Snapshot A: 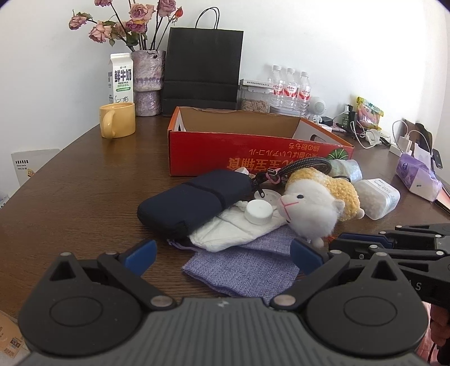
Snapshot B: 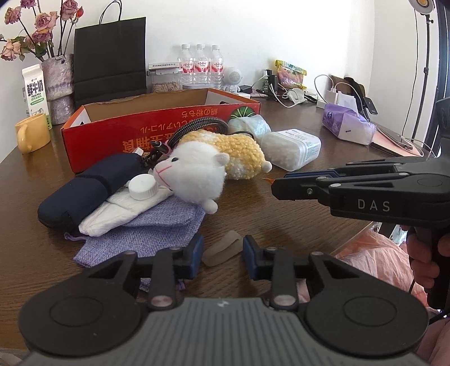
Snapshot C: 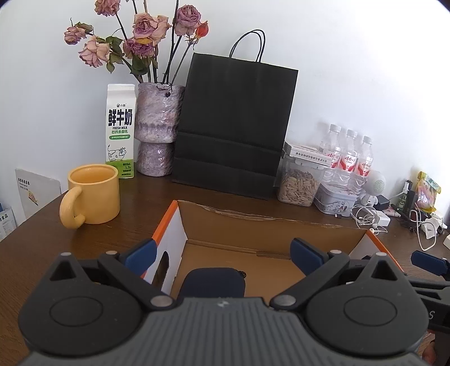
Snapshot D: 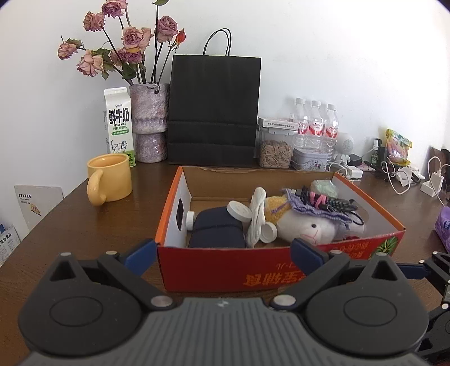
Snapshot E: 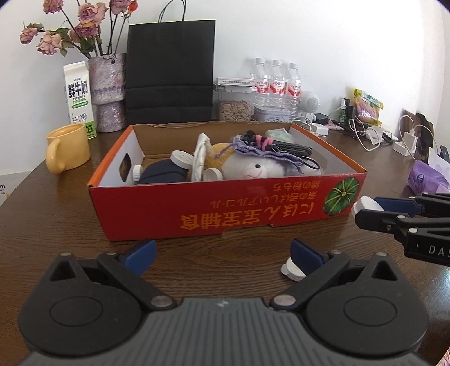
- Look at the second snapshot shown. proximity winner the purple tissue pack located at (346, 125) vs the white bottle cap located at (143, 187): The white bottle cap.
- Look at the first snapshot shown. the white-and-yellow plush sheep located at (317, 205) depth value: 17.3cm.
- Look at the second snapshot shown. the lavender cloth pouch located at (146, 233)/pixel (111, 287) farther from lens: The lavender cloth pouch located at (146, 233).
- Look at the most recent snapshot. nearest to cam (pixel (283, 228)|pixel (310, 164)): Pixel (283, 228).
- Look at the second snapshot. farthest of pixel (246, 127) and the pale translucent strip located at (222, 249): Pixel (246, 127).
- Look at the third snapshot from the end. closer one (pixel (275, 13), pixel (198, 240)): Pixel (198, 240).
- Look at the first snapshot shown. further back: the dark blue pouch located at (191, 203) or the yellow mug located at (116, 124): The yellow mug.
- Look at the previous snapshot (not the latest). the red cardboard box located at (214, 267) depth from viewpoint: 19.0cm.
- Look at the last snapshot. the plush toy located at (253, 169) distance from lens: 24.2cm.
